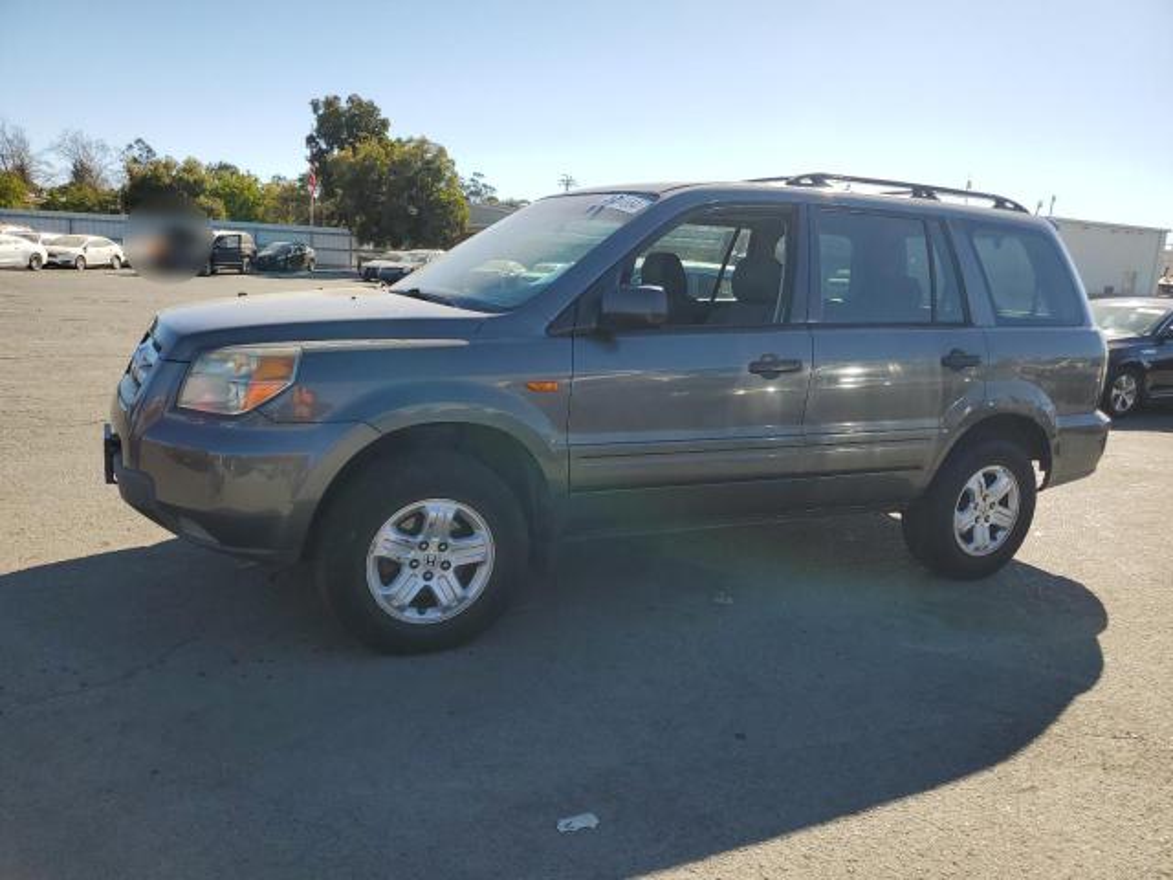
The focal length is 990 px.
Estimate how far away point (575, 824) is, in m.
2.963
